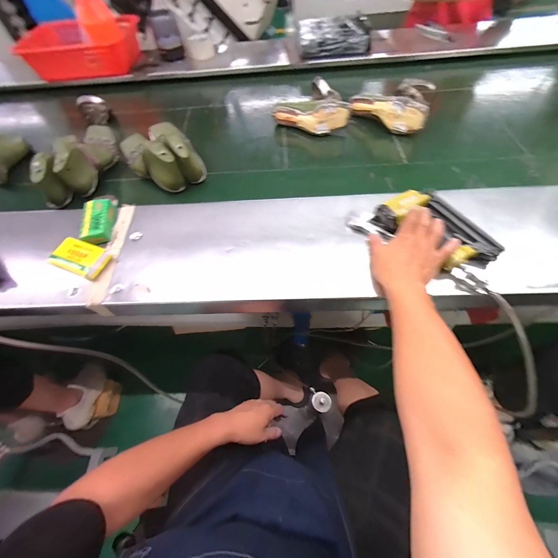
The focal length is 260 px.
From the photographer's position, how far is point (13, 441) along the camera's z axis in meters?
0.938

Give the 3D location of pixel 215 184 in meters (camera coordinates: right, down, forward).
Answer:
(-0.168, -0.251, 0.686)

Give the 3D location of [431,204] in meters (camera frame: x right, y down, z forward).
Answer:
(0.299, -0.147, 0.510)

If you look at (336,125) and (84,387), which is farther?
(84,387)

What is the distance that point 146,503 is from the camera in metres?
0.387

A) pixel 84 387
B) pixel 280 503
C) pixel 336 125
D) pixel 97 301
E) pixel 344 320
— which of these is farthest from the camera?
pixel 84 387

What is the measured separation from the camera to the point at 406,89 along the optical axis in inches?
32.18

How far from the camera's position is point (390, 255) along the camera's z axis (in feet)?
1.461

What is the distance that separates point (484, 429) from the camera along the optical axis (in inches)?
9.79

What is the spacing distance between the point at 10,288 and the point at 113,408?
0.779 m

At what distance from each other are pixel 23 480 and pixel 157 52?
1.639 meters

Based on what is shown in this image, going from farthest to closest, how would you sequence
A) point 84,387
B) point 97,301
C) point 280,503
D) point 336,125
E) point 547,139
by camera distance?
point 547,139, point 84,387, point 336,125, point 97,301, point 280,503

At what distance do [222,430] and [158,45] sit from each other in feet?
4.231

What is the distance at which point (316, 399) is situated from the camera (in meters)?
0.557

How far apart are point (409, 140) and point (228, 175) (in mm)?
510

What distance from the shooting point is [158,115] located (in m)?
1.053

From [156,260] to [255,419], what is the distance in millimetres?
366

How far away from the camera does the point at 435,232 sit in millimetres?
449

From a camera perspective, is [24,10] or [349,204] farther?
[24,10]

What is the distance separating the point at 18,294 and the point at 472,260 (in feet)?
2.945

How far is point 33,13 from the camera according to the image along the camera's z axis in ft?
3.627

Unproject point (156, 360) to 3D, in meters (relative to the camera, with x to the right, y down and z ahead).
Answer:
(-0.538, 0.356, 1.138)

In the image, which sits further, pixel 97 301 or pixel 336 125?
pixel 336 125
